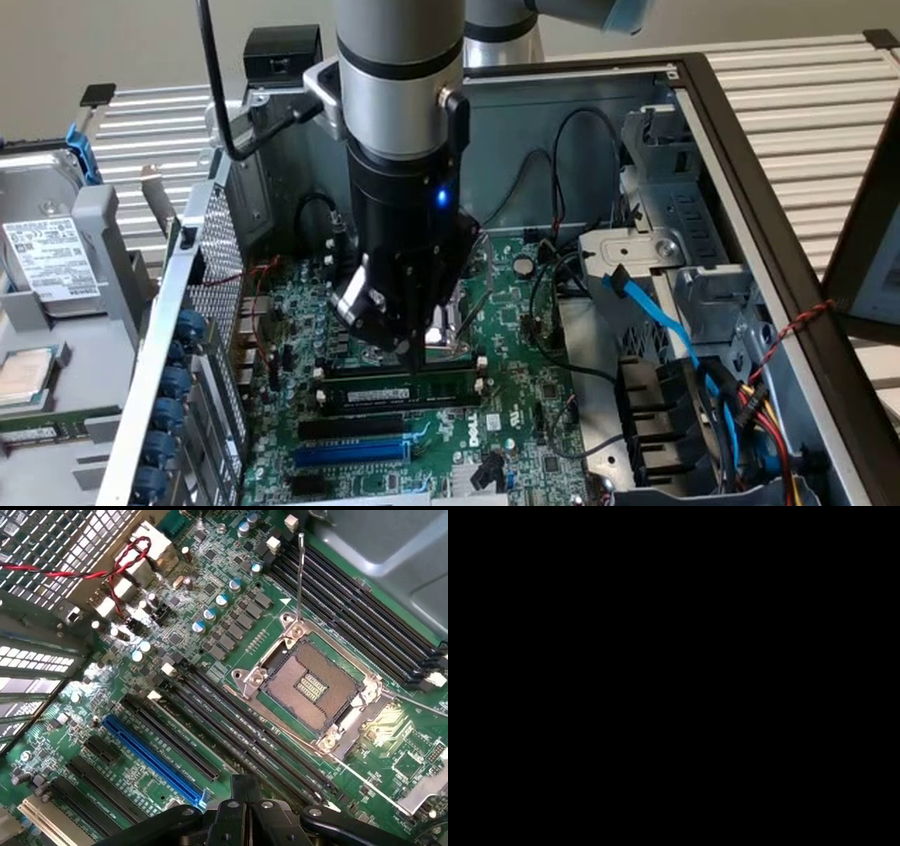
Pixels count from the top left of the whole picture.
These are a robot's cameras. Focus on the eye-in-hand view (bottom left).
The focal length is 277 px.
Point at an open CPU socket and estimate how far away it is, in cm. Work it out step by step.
Position in the image: (319, 688)
Endpoints: (280, 726), (342, 647)
Span in pixels = √((342 - 280)² + (726 - 647)²) = 100 px
Physical span ≈ 7.5 cm
Distance from the camera = focal length · physical span / span in pixels = 277 · 7.5 / 100 = 20.8 cm
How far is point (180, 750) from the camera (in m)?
0.20
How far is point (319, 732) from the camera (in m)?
0.20
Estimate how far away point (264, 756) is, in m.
0.20
